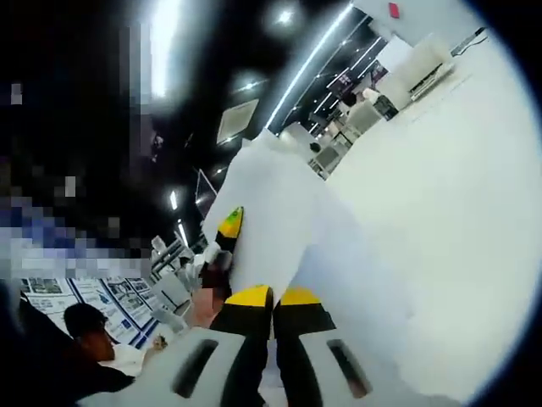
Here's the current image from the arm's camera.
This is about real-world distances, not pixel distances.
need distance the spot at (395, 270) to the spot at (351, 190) 0.280 m
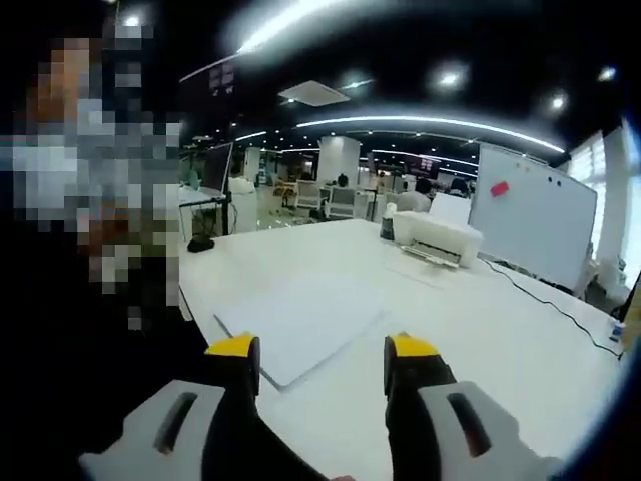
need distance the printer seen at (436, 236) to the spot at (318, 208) 3.149 m
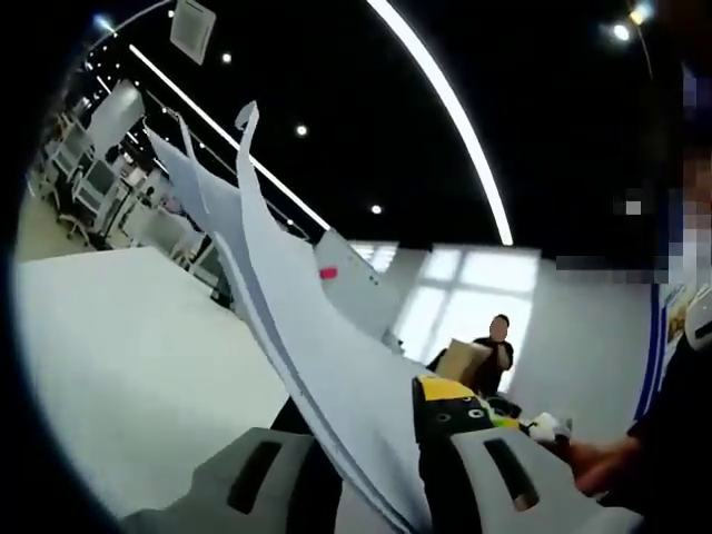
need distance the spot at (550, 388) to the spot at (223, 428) 2.637 m
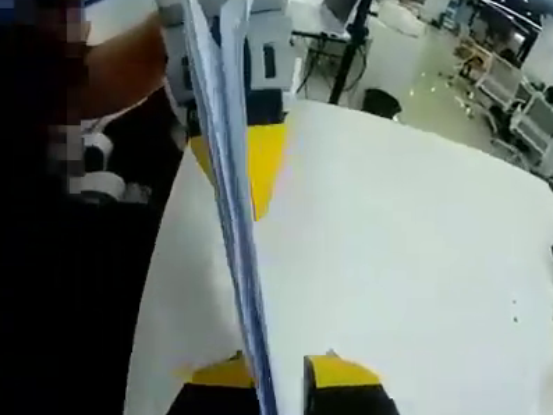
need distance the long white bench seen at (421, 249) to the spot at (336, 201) 0.161 m
